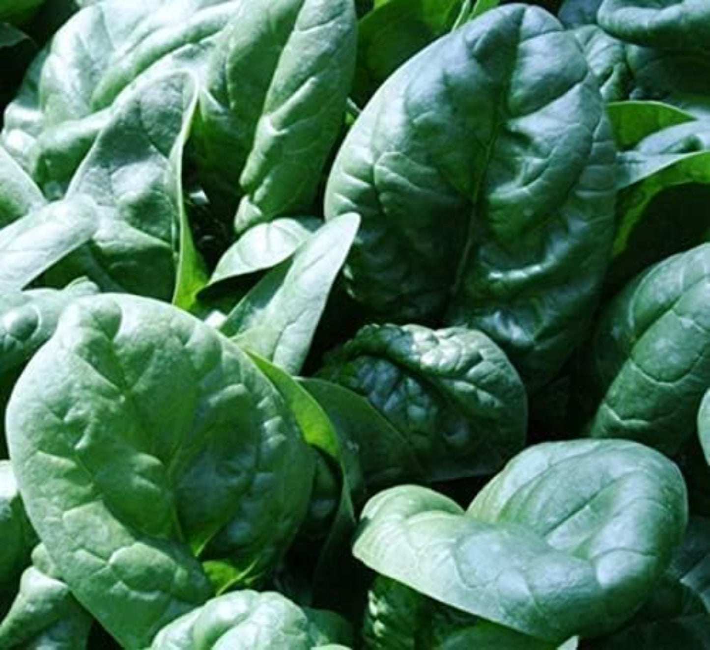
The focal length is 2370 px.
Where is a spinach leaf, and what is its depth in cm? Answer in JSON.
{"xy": [537, 537], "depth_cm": 60.6}
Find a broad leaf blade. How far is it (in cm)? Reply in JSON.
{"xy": [293, 298], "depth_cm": 66.5}
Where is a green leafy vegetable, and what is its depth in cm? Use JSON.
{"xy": [166, 454], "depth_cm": 63.1}
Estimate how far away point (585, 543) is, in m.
0.599
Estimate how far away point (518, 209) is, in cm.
68.9
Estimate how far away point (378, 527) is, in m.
0.624
